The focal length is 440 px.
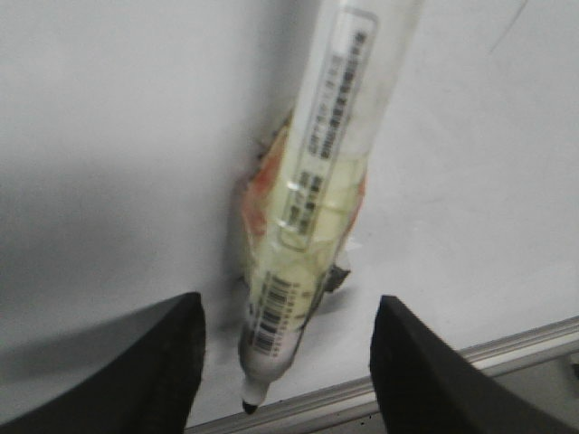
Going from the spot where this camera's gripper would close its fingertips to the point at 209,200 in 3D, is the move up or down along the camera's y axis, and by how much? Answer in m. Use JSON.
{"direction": "up", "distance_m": 0.033}

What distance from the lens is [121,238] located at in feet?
0.327

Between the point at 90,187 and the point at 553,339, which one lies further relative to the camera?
the point at 553,339

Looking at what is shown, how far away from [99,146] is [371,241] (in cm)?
7.2

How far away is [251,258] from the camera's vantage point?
10.2 cm

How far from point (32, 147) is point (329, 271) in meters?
0.063

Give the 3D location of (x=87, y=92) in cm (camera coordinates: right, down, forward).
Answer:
(-3.7, -1.9, 8.1)

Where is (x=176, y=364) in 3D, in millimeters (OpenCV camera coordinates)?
(-22, 33, 88)

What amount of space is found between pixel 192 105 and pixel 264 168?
2.0 centimetres

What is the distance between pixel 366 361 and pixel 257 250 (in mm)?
81

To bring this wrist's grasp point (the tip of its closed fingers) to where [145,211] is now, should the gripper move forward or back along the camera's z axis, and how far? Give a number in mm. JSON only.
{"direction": "back", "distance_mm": 19}

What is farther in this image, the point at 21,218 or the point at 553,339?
the point at 553,339

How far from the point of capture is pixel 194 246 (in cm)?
10.7

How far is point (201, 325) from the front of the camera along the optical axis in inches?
4.16

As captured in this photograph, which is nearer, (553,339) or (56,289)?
(56,289)

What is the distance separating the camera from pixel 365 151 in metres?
0.082

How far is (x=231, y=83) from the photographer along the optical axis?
0.087 m

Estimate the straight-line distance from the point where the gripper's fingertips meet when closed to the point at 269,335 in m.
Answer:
0.017

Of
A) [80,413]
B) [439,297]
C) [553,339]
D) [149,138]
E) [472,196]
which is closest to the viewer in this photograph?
[80,413]

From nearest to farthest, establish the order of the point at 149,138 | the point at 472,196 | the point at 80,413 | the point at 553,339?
the point at 80,413
the point at 149,138
the point at 472,196
the point at 553,339

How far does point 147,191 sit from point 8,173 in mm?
25

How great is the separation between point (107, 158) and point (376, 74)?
54 millimetres

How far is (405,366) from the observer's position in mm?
91

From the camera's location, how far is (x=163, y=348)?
0.083 m

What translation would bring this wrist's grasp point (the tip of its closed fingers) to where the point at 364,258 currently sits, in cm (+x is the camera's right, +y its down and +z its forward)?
(2.1, -1.7, 0.8)

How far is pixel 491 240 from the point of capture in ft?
0.443

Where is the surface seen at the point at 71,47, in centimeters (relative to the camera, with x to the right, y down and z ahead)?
(-3.7, -2.6, 7.7)
